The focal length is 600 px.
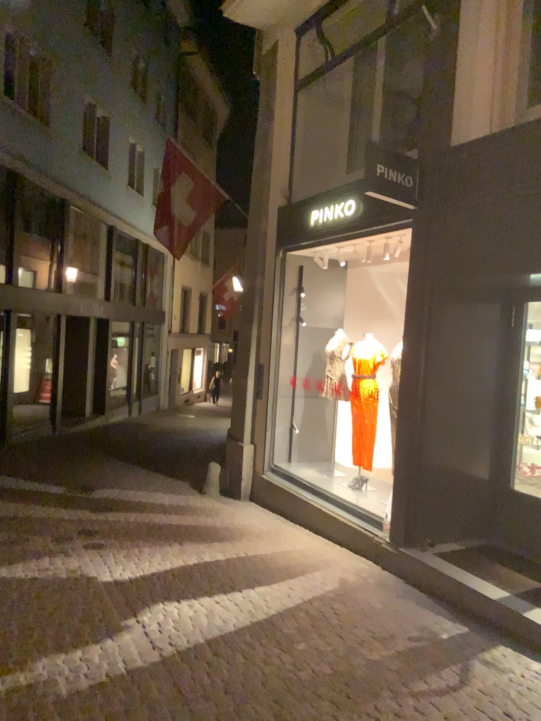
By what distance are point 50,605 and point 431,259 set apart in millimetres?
3911

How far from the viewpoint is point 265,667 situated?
3449 millimetres

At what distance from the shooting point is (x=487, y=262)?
447 centimetres

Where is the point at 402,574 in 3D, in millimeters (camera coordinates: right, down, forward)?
(1096, 1822, 4941)

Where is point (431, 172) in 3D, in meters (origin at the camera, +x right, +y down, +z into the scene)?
(1.34, -1.50, 4.98)

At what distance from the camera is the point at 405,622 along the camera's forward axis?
161 inches

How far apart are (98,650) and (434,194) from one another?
412 cm

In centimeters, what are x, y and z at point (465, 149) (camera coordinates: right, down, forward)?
(152, -158, 467)

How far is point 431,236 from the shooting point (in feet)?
16.3

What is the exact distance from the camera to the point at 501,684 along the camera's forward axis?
3301 millimetres

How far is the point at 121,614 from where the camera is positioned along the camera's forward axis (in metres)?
4.13

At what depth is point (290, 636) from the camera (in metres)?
3.85

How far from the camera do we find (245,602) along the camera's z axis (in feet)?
14.3

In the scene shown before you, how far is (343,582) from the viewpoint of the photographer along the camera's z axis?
477 centimetres
